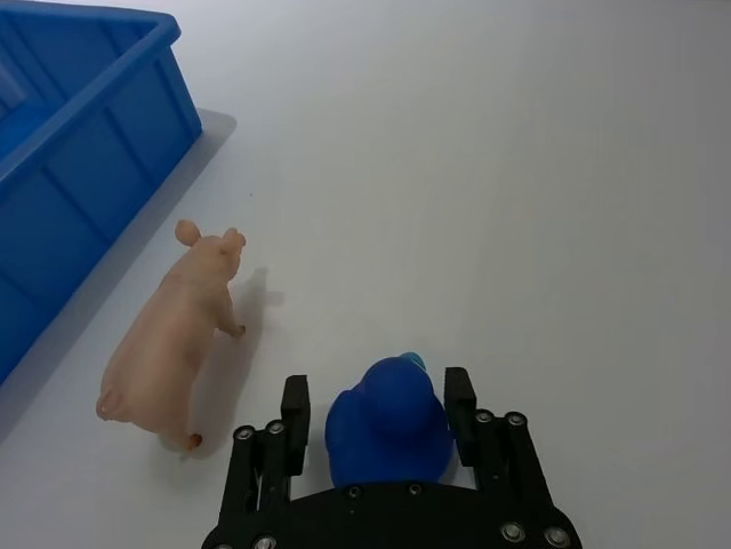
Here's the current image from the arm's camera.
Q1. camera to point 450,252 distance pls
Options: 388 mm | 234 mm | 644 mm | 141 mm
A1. 234 mm

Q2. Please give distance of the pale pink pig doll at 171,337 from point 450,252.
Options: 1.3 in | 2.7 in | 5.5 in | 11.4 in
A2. 5.5 in

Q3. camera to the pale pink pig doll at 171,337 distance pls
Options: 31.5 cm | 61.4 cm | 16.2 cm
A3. 16.2 cm

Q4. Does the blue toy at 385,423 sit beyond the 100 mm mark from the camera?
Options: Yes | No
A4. Yes

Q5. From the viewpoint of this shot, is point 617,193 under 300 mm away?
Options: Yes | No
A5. Yes

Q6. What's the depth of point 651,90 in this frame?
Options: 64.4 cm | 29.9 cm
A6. 29.9 cm

